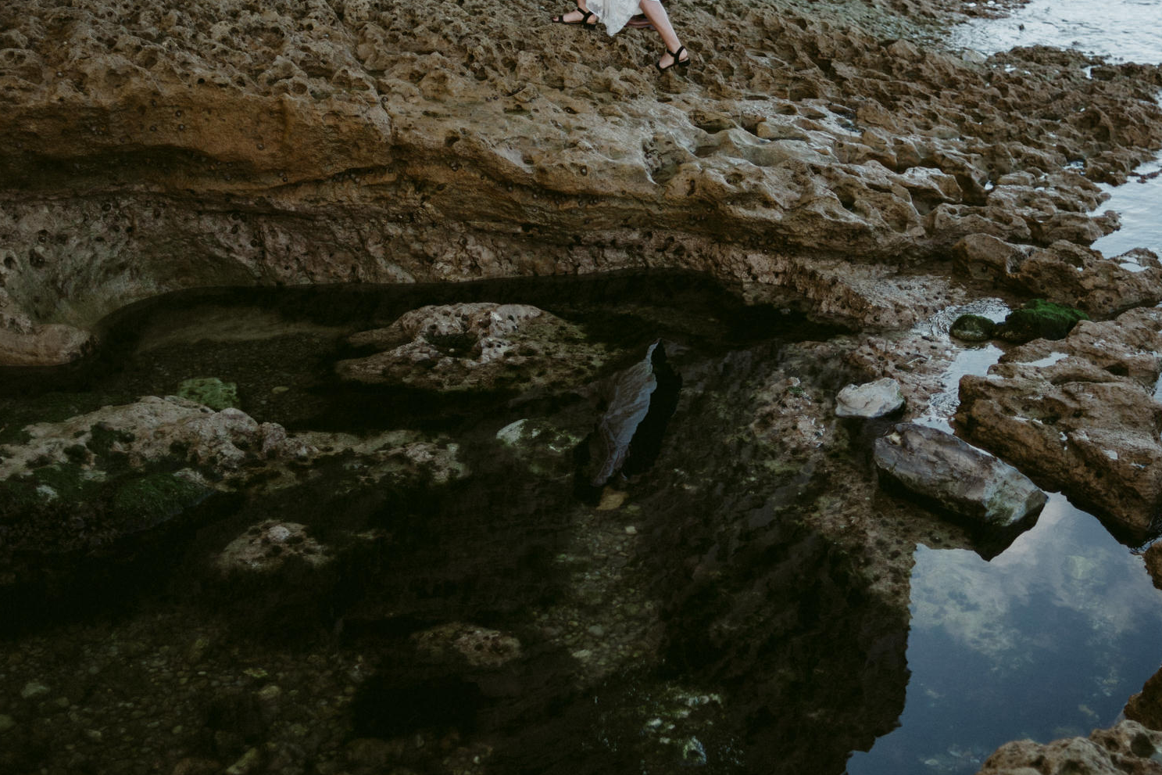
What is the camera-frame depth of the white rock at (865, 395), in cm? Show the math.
Edges: (834, 410), (903, 397)
True size across the line of sight ≈ 31.1 cm
Apparent size = sqrt((903 - 834)^2 + (410 - 397)^2) = 70 px
Focal length ≈ 1050 px
Distance from the camera = focal length * true size / apparent size = 1050 * 31.1 / 70 = 466.5 cm
